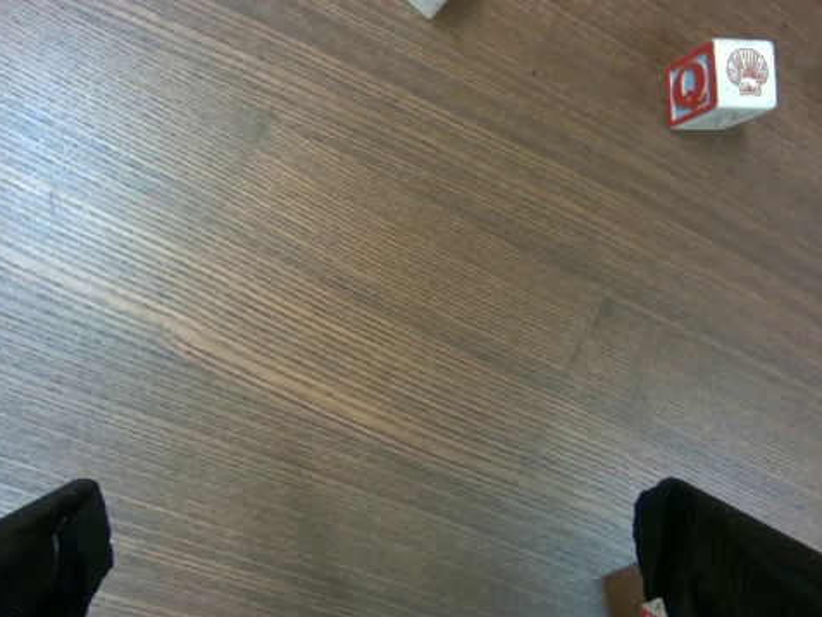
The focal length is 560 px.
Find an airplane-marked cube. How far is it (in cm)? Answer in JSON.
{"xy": [719, 80], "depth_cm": 23.3}
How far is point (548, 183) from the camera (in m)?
0.249
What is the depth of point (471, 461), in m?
0.239
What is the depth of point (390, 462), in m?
0.231
